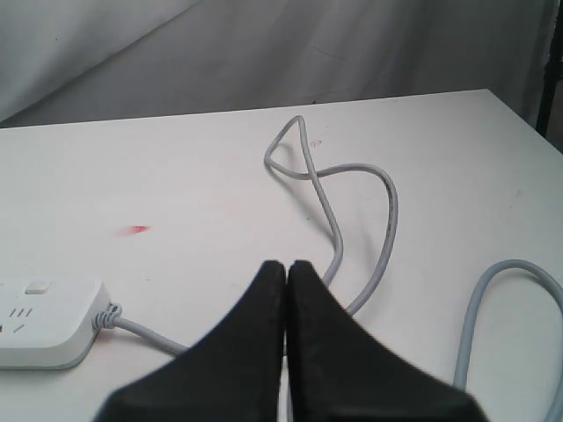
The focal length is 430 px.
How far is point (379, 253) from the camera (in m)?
0.39
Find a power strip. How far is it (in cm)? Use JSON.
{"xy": [47, 331], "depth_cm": 30.6}
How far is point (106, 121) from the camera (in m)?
0.67
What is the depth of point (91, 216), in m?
0.47
